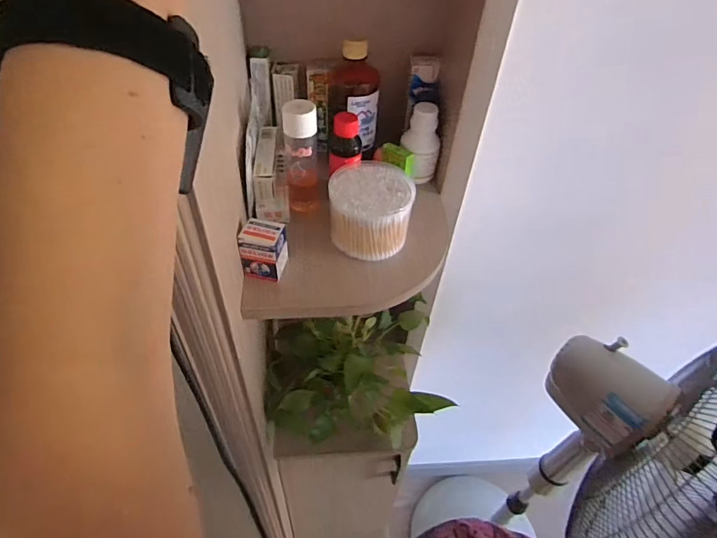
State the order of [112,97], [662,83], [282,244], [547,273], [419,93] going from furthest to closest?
[547,273], [662,83], [419,93], [282,244], [112,97]

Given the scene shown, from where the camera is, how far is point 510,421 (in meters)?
1.315

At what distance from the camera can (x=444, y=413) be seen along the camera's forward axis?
4.700ft

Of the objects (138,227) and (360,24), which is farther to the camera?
(360,24)

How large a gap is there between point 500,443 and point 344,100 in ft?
3.745

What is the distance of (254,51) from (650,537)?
31.49 inches

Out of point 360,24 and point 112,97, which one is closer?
point 112,97

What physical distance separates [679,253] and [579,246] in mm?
228

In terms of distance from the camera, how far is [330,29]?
2.165ft

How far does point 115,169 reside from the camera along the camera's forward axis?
0.487 feet

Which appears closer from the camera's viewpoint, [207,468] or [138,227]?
[138,227]

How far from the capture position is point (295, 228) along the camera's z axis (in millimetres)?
585

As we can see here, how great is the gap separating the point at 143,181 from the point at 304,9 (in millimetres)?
591

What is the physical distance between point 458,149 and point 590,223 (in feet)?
1.846

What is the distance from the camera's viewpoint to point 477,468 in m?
1.400

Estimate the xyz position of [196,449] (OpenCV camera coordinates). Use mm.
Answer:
(-290, 322, 800)

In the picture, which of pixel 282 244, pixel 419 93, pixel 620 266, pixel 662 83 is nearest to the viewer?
pixel 282 244

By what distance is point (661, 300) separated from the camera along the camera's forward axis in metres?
0.911

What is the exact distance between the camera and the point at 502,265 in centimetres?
123.0

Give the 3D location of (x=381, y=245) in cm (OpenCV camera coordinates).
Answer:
(2.8, -2.7, 53.6)

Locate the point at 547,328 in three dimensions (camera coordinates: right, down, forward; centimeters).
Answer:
(49.4, 15.5, 119.2)

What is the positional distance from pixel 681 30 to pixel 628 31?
3.86 inches

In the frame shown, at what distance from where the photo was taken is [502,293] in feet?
4.143
